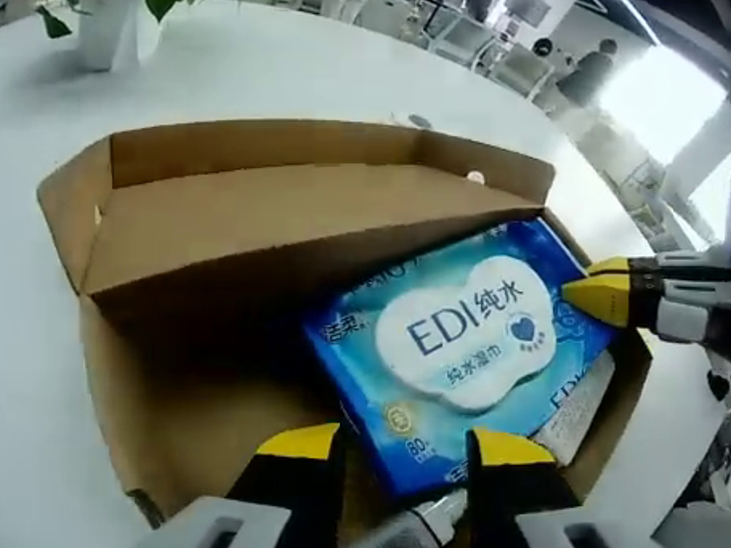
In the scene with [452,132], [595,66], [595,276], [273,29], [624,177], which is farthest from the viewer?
[624,177]

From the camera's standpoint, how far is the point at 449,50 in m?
2.138

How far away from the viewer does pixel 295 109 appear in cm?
36.2

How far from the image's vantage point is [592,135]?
3302 millimetres

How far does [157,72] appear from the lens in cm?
32.3

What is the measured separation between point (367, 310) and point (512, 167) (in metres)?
0.195

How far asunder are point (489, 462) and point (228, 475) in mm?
126

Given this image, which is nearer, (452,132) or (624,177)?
(452,132)

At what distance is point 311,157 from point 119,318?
21.3 centimetres

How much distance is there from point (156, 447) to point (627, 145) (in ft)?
15.656

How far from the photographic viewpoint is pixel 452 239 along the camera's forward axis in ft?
0.638

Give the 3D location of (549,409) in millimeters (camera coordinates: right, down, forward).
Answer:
(93, 71, 146)

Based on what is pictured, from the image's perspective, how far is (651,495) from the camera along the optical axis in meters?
0.198

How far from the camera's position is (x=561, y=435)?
0.466 ft

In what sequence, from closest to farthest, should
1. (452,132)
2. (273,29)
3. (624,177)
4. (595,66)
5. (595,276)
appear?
(595,276), (452,132), (273,29), (595,66), (624,177)

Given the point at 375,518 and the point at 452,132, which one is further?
the point at 452,132

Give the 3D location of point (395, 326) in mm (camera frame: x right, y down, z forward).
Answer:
(14, 25, 161)

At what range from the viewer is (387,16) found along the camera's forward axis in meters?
2.189

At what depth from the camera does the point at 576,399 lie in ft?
0.526

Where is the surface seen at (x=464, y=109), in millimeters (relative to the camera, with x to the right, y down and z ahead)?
(187, -325, 588)

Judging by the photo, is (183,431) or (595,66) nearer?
(183,431)

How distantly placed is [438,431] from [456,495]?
4.9 cm

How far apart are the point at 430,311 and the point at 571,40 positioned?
571.3 centimetres
